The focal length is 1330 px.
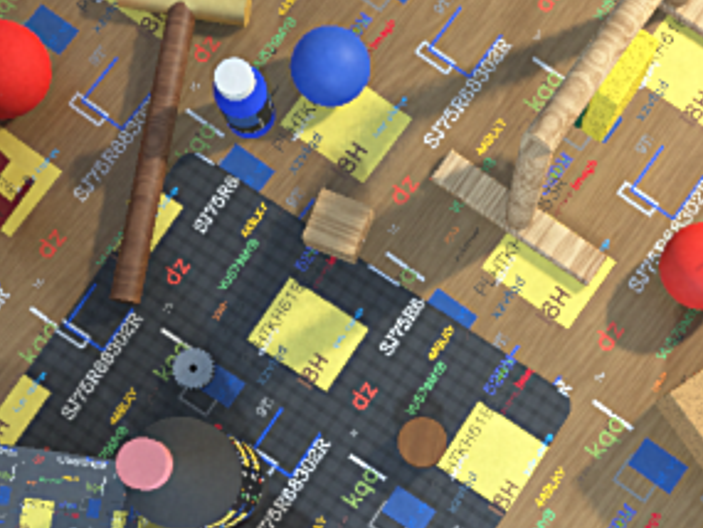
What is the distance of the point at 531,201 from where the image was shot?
1.008 metres

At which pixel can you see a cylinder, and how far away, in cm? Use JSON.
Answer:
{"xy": [423, 442], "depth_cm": 105.7}

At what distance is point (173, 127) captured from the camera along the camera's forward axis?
1135 millimetres

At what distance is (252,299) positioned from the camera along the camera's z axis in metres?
1.115

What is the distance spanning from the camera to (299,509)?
1.077 m

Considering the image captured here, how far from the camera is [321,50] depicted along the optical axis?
1086 mm

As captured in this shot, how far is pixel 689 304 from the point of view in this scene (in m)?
1.053

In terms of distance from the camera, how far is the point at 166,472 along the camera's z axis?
79.4cm
